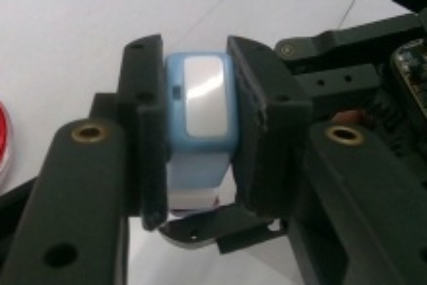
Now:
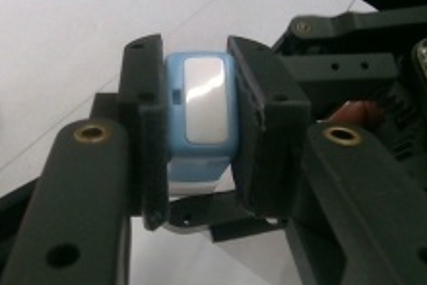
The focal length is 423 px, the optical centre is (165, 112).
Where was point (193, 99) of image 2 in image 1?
moved
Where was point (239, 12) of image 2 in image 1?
[245, 14]
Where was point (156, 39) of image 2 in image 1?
on the gripper
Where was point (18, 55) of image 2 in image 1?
[37, 76]
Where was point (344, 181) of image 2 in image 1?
on the gripper
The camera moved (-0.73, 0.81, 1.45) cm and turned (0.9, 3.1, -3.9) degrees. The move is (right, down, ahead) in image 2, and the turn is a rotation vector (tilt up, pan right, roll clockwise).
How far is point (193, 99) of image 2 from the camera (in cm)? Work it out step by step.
In image 1: it moved, so can't triangulate
Depth ~ 9.9 cm
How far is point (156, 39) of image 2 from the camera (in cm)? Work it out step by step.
In image 1: it moves with the camera, so can't triangulate
Depth ~ 11.3 cm
